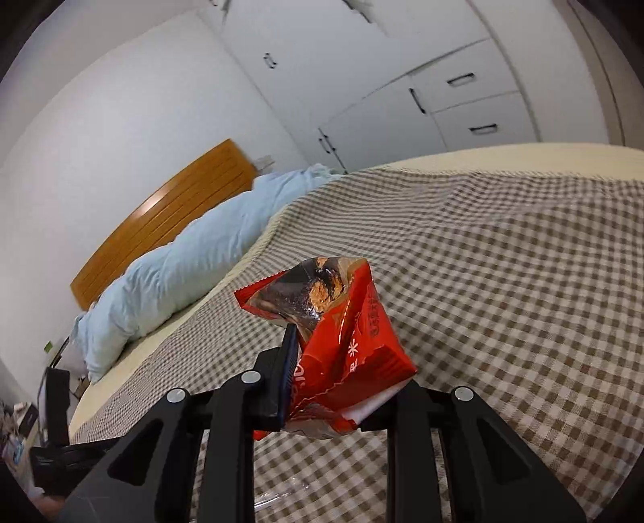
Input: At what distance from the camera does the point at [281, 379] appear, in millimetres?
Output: 78 millimetres
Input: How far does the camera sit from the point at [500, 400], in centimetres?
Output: 9.9 centimetres
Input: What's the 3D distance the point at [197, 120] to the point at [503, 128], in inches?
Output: 77.9 inches
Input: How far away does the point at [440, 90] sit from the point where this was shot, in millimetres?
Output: 699 millimetres
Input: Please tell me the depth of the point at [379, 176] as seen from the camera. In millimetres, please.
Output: 486 millimetres
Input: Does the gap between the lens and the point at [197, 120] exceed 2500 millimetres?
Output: no
